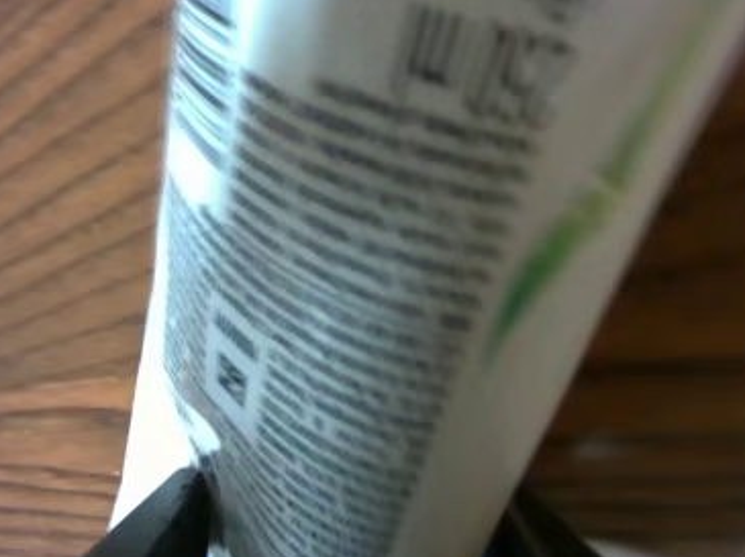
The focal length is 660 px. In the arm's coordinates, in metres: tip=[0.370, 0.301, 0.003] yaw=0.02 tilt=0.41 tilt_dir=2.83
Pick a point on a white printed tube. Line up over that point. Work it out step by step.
White printed tube: at (454, 56)
Where the gripper would land: (343, 507)
Gap right in the image ≈ 0.017 m
Gap up in the image ≈ 0.062 m
Image right, in the arm's axes = (cos(yaw), sin(yaw)) = (cos(0.02), sin(0.02)) = (1.000, 0.020)
Image up, in the arm's axes = (-sin(yaw), cos(yaw)) = (-0.020, 1.000)
Move = gap right × image right + gap up × image up = 0.017 × (1.000, 0.020) + 0.062 × (-0.020, 1.000) = (0.016, 0.062) m
Target = tip + move = (0.370, 0.301) + (0.016, 0.062) = (0.386, 0.363) m
Length of the move = √(0.016² + 0.062²) = 0.064 m
Lined up to begin with (within 0.02 m)? 0.064 ≥ 0.02, so no
